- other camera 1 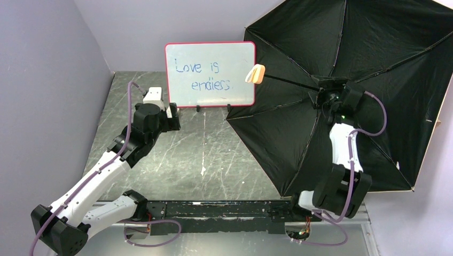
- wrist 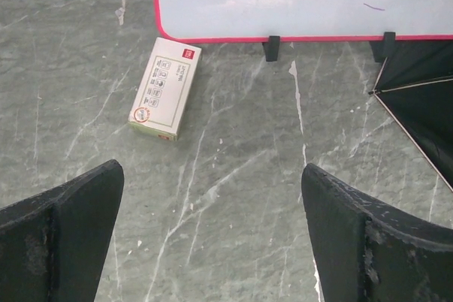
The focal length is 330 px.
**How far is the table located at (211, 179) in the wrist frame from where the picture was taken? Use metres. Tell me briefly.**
About 0.37 meters.

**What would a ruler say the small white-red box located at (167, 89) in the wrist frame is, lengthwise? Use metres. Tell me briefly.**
0.11 meters or so.

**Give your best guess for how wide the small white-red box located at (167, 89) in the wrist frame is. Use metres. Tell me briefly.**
Something like 0.06 meters.

